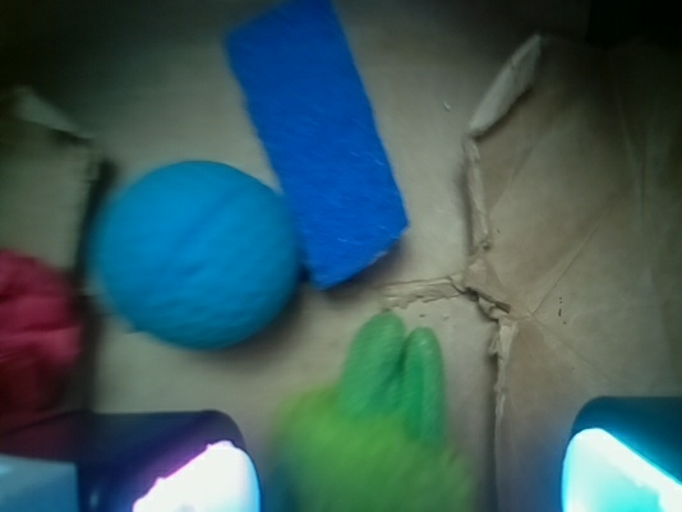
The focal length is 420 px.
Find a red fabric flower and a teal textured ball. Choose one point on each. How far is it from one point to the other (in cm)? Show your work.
Red fabric flower: pixel (41, 324), depth ≈ 8.4 cm
Teal textured ball: pixel (194, 248), depth ≈ 7.3 cm
Offset in the image plane ≈ 4.2 cm
Depth offset = 8.4 − 7.3 = 1.1 cm
Total distance = √(offset in the image plane² + depth offset²) = √(4.2² + 1.1²) = 4.3 cm
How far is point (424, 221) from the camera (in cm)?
11.4
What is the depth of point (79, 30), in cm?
10.4
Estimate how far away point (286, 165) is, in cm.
9.3
